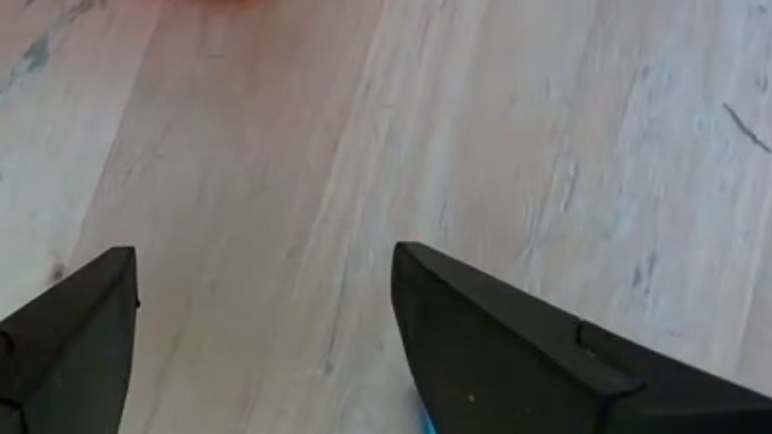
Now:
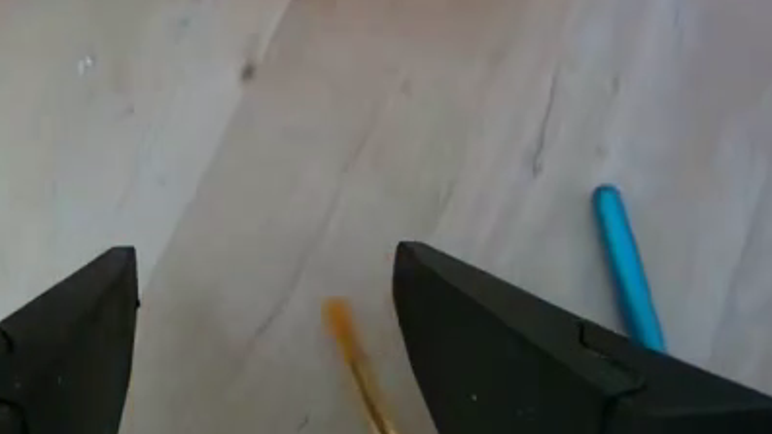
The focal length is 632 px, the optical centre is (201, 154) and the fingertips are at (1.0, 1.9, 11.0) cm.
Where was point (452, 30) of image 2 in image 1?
[254, 219]
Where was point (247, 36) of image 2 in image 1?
[54, 230]
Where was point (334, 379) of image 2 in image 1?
out of view
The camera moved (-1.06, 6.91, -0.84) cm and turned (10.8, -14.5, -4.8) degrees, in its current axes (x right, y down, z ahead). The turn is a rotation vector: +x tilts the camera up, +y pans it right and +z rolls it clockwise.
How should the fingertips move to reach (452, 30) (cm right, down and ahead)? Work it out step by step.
In image 1: (254, 219)
Lens distortion: small
With the camera's turn undone = (254, 219) rotated by (-10.8, 14.5, 4.8) degrees = (417, 363)
Disparity in y = 363 − 30 = 333 px
Pixels from centre = 363 − 154 = 209 px
Depth = (focal length × move down − pixels from centre × move ahead) ÷ disparity = (632 × 6.91 − 209 × (-0.84)) ÷ 333 = (4367.12 − (-175.56)) ÷ 333 = 4542.68 ÷ 333 = 13.6 cm
Right of the camera = (x − centre x) × depth ÷ focal length = (452 − 201) × 13.6 ÷ 632 = 5.4 cm
Down from the camera = (y − centre y) × depth ÷ focal length = (30 − 154) × 13.6 ÷ 632 = -2.7 cm
From the fingertips = (right, down, depth) − fingertips = (5.4, -2.7, 13.6) − (1.0, 1.9, 11.0) = (4.4, -4.6, 2.6) cm
Would closing now pinch that exact spot? no
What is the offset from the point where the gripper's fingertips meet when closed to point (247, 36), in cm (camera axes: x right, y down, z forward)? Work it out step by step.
In image 1: (54, 230)
Lens distortion: small
With the camera's turn undone = (54, 230) rotated by (-10.8, 14.5, 4.8) degrees = (203, 345)
Disparity in y = 345 − 36 = 309 px
Pixels from centre = 345 − 154 = 191 px
Depth = (focal length × move down − pixels from centre × move ahead) ÷ disparity = (632 × 6.91 − 191 × (-0.84)) ÷ 309 = (4367.12 − (-160.44)) ÷ 309 = 4527.56 ÷ 309 = 14.7 cm
Right of the camera = (x − centre x) × depth ÷ focal length = (247 − 201) × 14.7 ÷ 632 = 1.1 cm
Down from the camera = (y − centre y) × depth ÷ focal length = (36 − 154) × 14.7 ÷ 632 = -2.7 cm
From the fingertips = (right, down, depth) − fingertips = (1.1, -2.7, 14.7) − (1.0, 1.9, 11.0) = (0.1, -4.6, 3.7) cm
Would closing now pinch that exact spot? no
